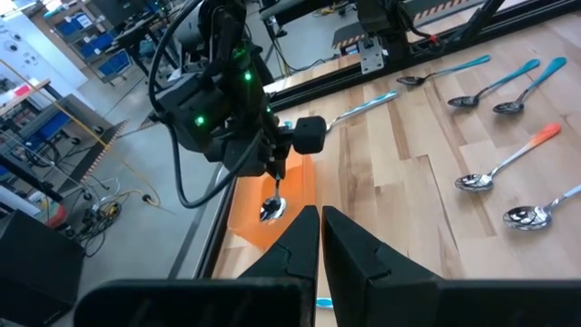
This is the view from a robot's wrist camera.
How far is the spoon at (475, 183) displaced sideways from the gripper fingers? 8.7 inches right, approximately.
How far should I advance the hand so its fingertips are level with the spoon at (475, 183)? About 9.7 inches.
